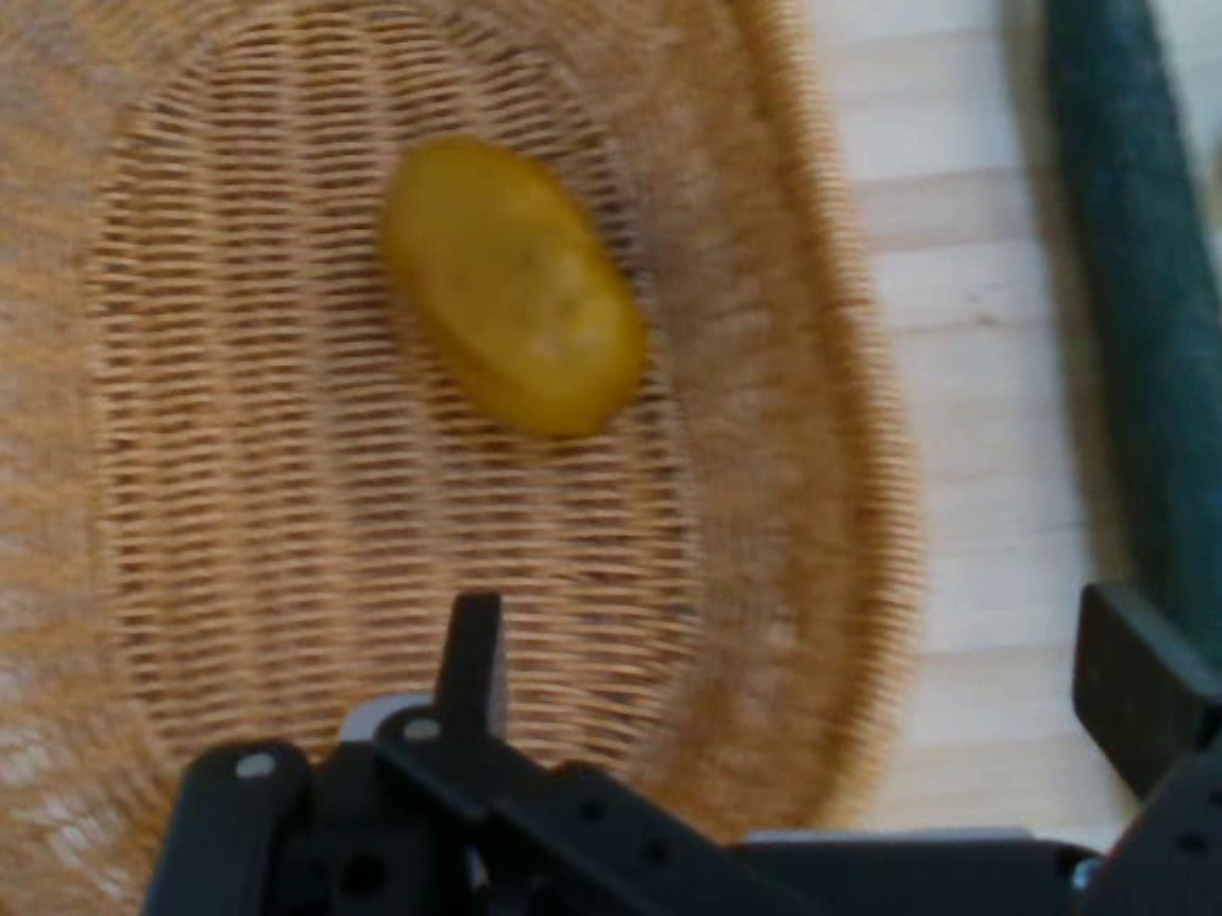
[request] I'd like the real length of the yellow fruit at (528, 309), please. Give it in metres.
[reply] My estimate is 0.091 metres.
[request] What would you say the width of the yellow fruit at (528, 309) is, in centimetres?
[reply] I'd put it at 5.0 centimetres.
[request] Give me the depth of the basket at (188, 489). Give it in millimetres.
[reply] The depth is 376 millimetres.
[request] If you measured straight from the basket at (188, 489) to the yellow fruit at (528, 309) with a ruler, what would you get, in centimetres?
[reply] ~12.3 centimetres
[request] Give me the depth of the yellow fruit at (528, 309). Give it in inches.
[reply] Looks like 12.7 inches.
